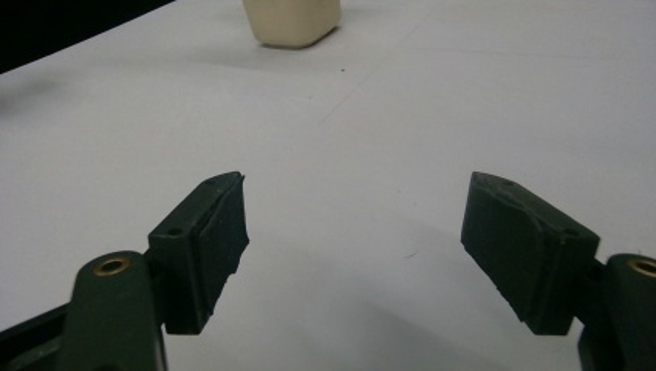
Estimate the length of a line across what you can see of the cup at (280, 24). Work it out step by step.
Physical span ≈ 9.1 cm
Endpoints: (249, 24), (338, 24)
Span in the image = 338 - 249 = 89 px
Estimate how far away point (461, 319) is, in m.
0.12
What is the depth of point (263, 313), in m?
0.14
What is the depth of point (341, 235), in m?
0.16
